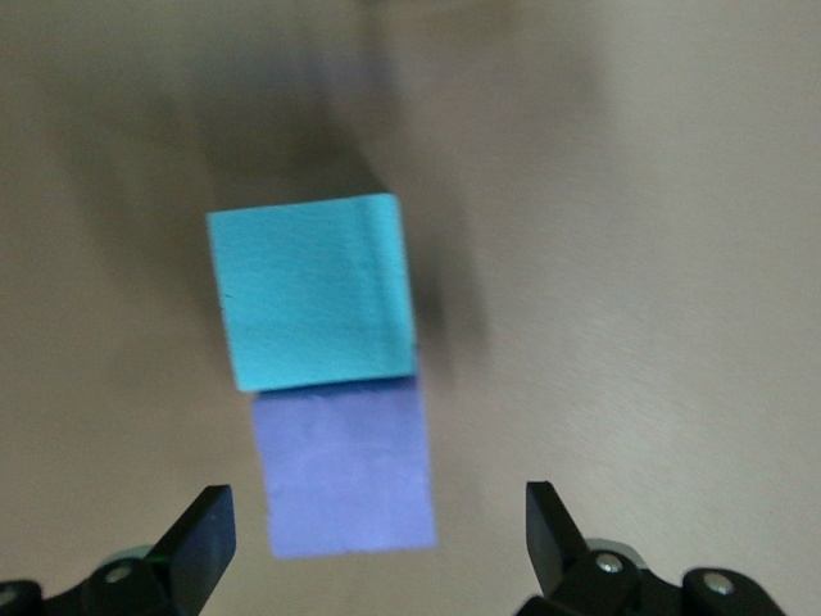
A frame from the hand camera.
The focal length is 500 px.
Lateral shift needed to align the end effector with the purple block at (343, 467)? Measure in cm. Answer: left: 1.4 cm
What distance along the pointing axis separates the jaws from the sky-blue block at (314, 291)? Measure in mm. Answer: 7 mm
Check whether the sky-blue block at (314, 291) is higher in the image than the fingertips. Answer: yes
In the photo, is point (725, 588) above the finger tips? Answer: no
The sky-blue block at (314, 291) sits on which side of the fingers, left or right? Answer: left
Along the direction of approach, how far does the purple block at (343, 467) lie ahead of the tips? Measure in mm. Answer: 9 mm
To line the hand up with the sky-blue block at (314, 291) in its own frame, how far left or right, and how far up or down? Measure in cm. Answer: left: 2.1 cm and up: 6.5 cm
